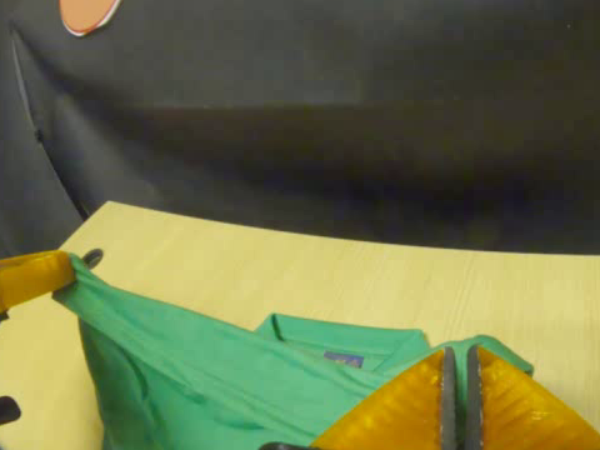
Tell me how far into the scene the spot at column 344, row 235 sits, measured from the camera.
about 50.7cm
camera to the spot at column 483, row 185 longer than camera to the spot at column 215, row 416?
yes
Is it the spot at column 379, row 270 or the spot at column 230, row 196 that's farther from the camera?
the spot at column 230, row 196
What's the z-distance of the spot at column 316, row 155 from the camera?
about 42.4cm
